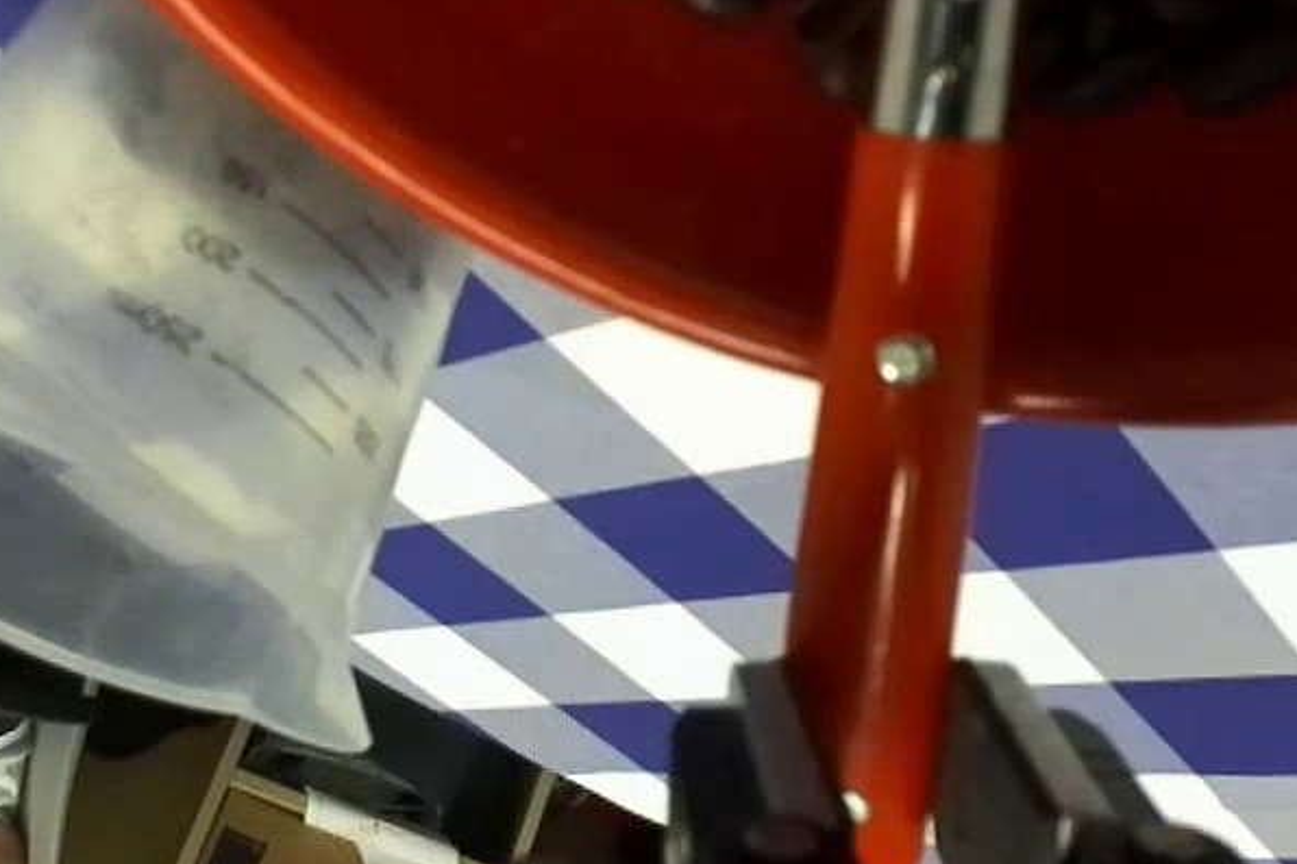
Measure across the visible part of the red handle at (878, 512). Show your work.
True size ≈ 1.6 cm
Edge pixels: (805, 503), (967, 523)
Apparent size = sqrt((967 - 805)^2 + (523 - 503)^2) = 163 px
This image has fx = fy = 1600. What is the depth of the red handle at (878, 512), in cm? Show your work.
Distance from the camera = focal length * true size / apparent size = 1600 * 1.6 / 163 = 15.7 cm
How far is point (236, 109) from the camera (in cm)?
20.4
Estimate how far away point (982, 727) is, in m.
0.153
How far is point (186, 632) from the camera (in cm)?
23.6
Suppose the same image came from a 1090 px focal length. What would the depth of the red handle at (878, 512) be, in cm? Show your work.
Distance from the camera = focal length * true size / apparent size = 1090 * 1.6 / 163 = 10.7 cm
